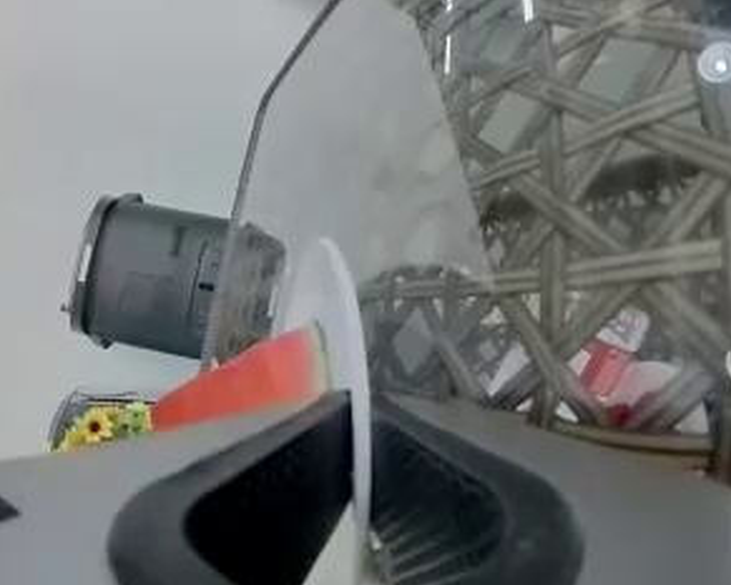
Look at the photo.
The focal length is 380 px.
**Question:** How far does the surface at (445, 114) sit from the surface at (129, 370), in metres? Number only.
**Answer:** 2.08

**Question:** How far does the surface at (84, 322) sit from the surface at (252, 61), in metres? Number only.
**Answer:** 1.83

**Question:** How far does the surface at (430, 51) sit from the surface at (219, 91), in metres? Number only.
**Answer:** 2.27

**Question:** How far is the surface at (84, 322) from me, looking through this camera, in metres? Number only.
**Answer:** 1.16

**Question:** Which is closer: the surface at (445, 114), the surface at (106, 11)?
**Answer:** surface at (445, 114)

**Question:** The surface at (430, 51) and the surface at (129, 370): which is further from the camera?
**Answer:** surface at (129, 370)

